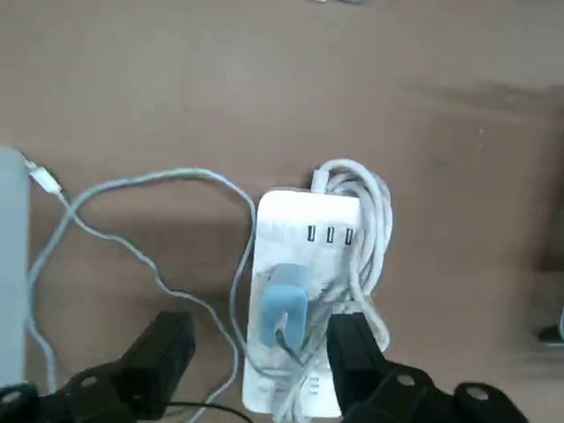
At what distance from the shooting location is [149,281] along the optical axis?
26.1 cm

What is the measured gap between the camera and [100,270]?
9.84 inches

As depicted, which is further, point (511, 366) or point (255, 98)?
point (511, 366)

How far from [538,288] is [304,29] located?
0.362 metres

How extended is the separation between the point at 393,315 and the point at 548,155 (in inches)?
8.83

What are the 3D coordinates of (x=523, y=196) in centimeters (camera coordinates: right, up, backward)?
(24.1, 1.9, -34.0)

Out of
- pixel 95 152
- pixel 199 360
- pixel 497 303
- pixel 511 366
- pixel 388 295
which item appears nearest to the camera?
pixel 95 152

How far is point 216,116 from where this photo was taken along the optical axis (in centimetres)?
25.1

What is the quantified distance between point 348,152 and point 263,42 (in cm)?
10.7

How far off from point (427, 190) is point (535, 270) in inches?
6.70

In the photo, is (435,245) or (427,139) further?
(435,245)

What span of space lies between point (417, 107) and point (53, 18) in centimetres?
27.3

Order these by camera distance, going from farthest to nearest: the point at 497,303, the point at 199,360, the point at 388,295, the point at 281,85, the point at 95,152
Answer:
the point at 497,303 > the point at 388,295 > the point at 199,360 > the point at 281,85 > the point at 95,152

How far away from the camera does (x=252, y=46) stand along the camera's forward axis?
0.248 m

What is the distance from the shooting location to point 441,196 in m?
0.315

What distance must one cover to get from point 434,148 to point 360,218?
11.5 centimetres

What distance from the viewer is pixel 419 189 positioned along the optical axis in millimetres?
307

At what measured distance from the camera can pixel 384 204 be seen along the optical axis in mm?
244

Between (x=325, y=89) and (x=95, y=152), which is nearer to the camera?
(x=95, y=152)

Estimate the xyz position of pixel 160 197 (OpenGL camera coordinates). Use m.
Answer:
(-0.091, 0.013, -0.251)

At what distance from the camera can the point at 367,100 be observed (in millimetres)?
279

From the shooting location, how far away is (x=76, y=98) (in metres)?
0.226

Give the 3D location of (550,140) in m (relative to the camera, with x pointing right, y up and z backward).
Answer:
(0.264, 0.074, -0.335)
